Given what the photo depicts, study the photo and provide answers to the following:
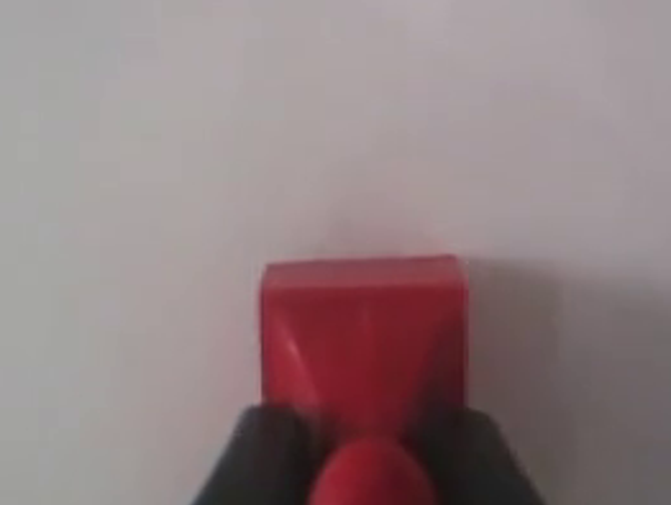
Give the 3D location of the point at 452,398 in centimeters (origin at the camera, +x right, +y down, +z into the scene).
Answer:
(1.1, 1.4, 11.8)

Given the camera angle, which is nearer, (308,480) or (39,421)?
(308,480)

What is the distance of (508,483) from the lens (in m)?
0.103

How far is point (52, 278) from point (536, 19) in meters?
0.063

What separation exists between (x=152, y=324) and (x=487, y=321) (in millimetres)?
39

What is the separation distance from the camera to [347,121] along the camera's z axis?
0.472ft

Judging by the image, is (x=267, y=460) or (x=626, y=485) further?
(x=626, y=485)

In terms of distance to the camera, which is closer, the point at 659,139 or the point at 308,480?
the point at 308,480

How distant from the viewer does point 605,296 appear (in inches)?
5.69

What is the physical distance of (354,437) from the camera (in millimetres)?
114

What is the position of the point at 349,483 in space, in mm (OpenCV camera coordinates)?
(1, 18, 100)

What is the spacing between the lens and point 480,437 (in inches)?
4.47

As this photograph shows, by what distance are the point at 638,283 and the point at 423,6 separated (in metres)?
0.040

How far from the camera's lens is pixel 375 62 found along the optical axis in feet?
0.469

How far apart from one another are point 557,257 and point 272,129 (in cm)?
3.6

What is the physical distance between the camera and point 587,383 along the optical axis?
146 mm

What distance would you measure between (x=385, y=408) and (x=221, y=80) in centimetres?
4.8

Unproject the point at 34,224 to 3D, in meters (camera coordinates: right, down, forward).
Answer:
(-0.035, -0.003, 0.147)

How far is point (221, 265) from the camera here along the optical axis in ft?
0.480

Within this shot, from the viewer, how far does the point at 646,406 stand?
146mm

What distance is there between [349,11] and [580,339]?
46mm
